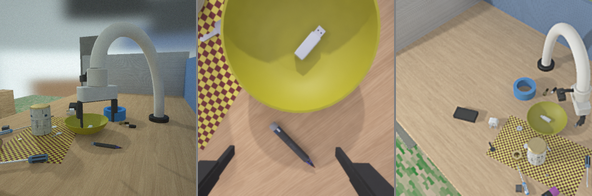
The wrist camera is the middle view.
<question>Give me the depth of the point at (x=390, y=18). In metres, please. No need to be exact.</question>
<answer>It's roughly 0.19 metres from the lens.</answer>
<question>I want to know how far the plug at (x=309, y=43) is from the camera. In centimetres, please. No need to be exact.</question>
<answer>Depth: 18 centimetres.</answer>
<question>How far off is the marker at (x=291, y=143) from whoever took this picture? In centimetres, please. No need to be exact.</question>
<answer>20 centimetres or so.</answer>
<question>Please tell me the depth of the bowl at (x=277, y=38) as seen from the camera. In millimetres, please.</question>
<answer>I'd estimate 182 millimetres.</answer>
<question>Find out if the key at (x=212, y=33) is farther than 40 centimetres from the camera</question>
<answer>no</answer>
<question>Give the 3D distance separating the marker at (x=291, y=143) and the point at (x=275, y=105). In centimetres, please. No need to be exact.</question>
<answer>I'd say 8 centimetres.</answer>
